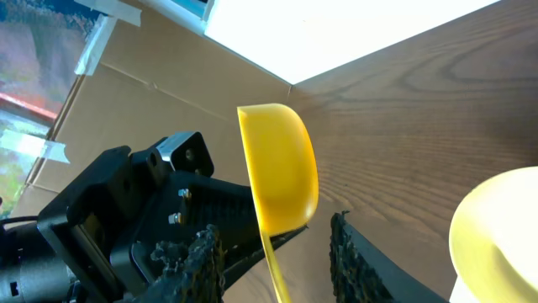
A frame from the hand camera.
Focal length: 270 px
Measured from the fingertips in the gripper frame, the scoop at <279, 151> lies 1 cm to the right, 2 cm up and 4 cm forward.
